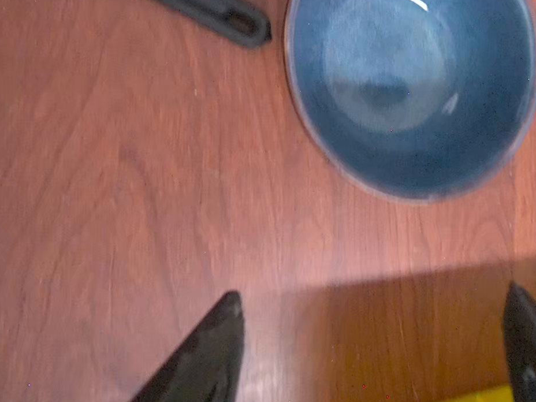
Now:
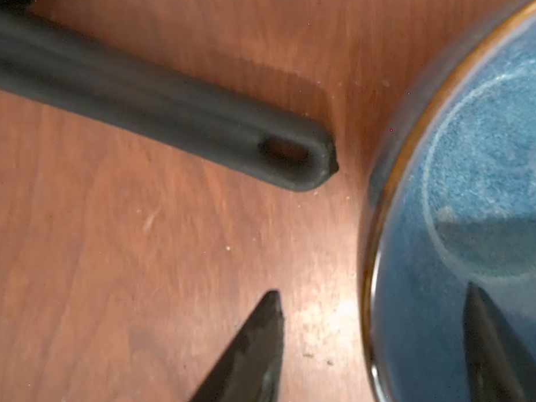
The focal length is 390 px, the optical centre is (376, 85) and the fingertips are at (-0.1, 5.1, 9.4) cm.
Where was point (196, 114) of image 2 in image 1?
out of view
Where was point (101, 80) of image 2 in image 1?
out of view
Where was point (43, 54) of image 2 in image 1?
out of view
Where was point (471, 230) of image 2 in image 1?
[355, 89]
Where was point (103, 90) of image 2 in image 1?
out of view
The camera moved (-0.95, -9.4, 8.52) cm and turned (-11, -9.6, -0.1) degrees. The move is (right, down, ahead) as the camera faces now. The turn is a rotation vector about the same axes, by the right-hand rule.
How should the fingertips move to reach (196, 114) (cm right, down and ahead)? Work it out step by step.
Match in image 1: out of view, so can't triangulate
Depth by eye: about 11.6 cm
Right of the camera = (x - centre x) * depth / focal length = (196 - 376) * 11.6 / 390 = -5.4 cm
Down from the camera = (y - centre y) * depth / focal length = (114 - 85) * 11.6 / 390 = 0.9 cm
Offset = (right, down, depth) - fingertips = (-5.4, 0.9, 11.6) - (-0.1, 5.1, 9.4) = (-5.3, -4.2, 2.2) cm
Between the fingers? no
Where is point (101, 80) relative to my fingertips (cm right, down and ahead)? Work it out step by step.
Match in image 1: out of view, so can't triangulate
Depth by eye: about 10.9 cm
Right of the camera = (x - centre x) * depth / focal length = (101 - 376) * 10.9 / 390 = -7.7 cm
Down from the camera = (y - centre y) * depth / focal length = (80 - 85) * 10.9 / 390 = -0.1 cm
Offset = (right, down, depth) - fingertips = (-7.7, -0.1, 10.9) - (-0.1, 5.1, 9.4) = (-7.6, -5.2, 1.5) cm
Between the fingers? no
